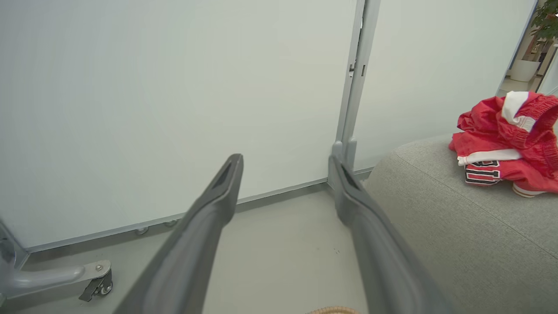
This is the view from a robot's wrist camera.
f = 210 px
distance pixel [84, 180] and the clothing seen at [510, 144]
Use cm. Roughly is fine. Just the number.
89
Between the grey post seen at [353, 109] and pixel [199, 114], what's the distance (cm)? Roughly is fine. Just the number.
50
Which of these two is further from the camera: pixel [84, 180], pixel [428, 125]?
pixel [428, 125]
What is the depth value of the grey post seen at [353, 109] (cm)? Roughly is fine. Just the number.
73
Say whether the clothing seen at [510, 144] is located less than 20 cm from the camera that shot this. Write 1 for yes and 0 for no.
0
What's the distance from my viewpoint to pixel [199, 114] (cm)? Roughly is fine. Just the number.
54
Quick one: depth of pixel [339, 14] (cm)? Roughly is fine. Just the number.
57
